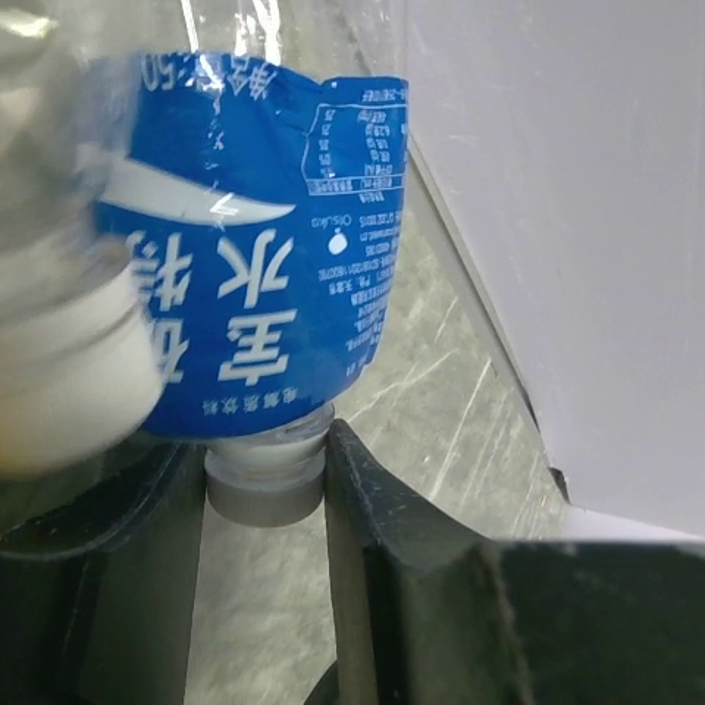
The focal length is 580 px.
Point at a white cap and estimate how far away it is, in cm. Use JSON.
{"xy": [266, 476], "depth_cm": 12.7}
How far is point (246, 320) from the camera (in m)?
0.098
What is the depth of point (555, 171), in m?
0.242
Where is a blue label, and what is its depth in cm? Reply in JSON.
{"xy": [256, 197], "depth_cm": 9.2}
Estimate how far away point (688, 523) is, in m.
0.534
